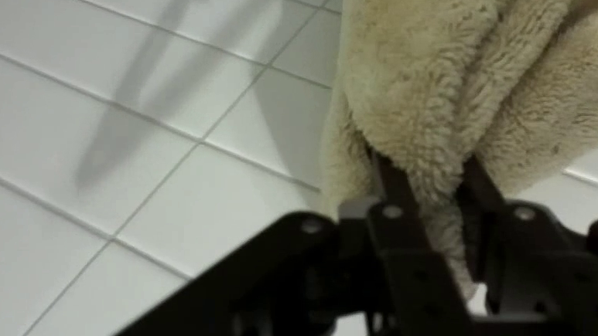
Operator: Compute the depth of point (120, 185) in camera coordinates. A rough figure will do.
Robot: 33 cm
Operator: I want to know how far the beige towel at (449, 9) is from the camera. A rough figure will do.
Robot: 15 cm
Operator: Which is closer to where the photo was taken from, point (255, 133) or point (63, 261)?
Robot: point (63, 261)
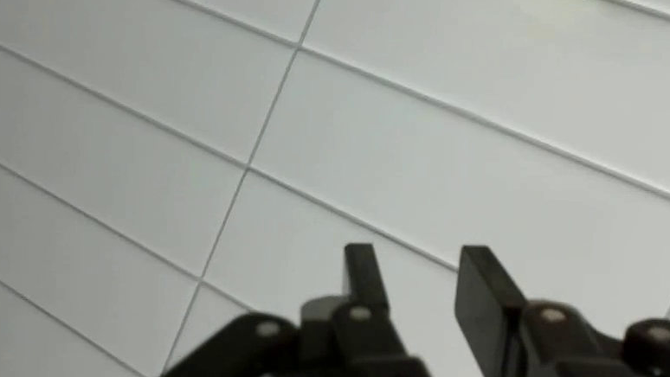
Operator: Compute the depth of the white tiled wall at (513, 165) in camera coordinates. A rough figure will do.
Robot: 32 cm
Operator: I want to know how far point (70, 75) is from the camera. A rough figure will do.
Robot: 41 cm
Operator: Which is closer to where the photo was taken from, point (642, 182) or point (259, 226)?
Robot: point (642, 182)
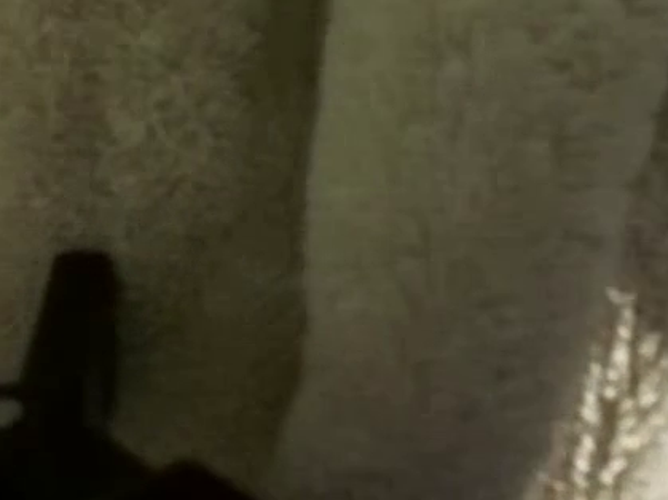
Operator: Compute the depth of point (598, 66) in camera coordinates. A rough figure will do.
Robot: 12 cm
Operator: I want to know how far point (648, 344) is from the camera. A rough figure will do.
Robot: 14 cm
